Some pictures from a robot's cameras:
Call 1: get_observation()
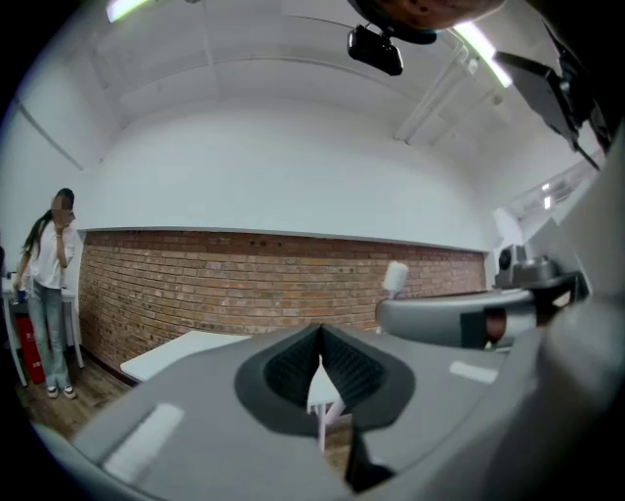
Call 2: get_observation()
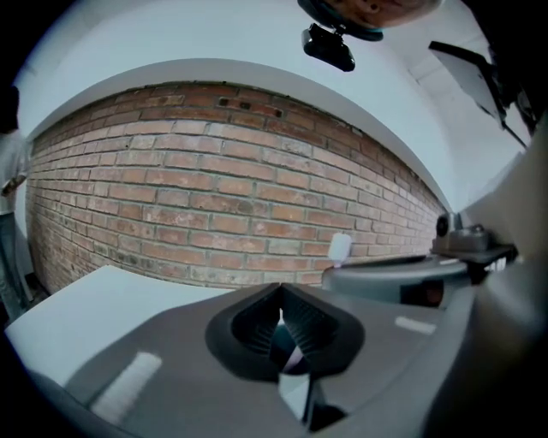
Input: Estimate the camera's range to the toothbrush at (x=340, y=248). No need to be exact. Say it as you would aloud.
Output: Four inches.
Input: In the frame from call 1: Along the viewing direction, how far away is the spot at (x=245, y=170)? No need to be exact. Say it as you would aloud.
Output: Thirty-six inches.
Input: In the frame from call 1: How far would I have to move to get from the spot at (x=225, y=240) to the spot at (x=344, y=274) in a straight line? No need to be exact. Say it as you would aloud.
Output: Thirty-four inches.
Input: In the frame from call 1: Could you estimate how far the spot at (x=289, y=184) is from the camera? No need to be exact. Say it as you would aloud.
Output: Thirty-seven inches.
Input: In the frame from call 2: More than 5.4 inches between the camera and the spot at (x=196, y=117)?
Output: Yes.
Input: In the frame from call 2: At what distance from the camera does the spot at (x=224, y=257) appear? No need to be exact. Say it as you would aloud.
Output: Fifteen inches.
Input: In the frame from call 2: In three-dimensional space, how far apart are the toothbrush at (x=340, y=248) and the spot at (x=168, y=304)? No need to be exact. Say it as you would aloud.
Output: Seventeen inches.
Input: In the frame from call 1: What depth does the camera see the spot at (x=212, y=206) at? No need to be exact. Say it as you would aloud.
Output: Thirty-two inches.
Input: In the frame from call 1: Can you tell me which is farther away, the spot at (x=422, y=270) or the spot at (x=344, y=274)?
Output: The spot at (x=422, y=270).
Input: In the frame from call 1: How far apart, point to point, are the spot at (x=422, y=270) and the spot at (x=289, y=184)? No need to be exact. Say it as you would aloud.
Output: Fifty-four inches.
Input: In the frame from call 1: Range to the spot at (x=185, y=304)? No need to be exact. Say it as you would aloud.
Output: Thirty inches.
